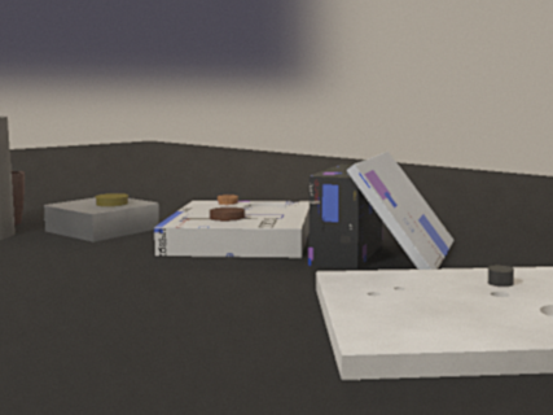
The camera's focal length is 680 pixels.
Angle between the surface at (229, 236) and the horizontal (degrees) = 90
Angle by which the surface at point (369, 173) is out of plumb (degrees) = 38
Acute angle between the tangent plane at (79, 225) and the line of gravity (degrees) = 0
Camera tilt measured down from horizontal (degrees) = 10
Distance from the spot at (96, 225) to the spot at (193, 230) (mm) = 115
